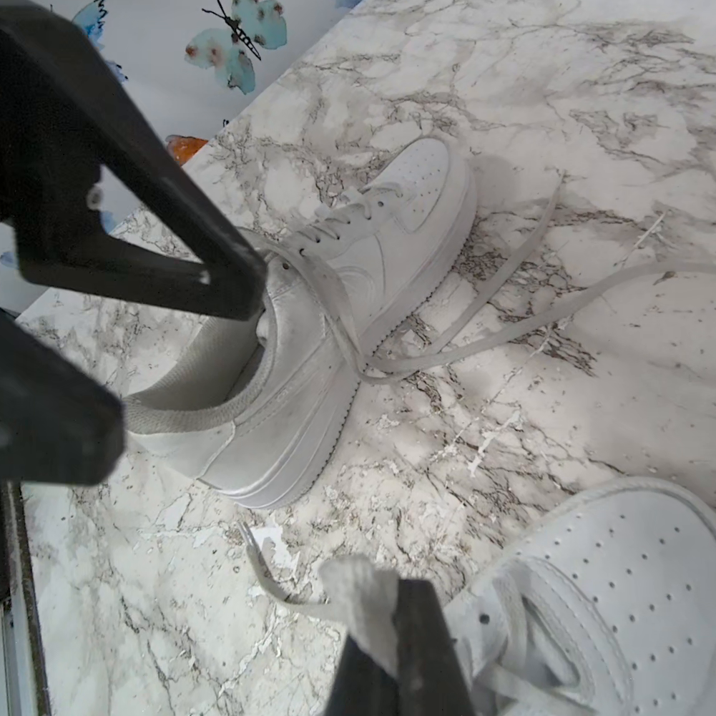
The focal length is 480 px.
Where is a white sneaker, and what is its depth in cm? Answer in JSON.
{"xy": [239, 420], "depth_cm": 24.7}
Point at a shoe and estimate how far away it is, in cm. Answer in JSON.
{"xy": [606, 631], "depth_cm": 16.2}
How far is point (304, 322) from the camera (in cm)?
26.5
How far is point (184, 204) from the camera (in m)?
0.103
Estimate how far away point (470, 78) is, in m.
0.458
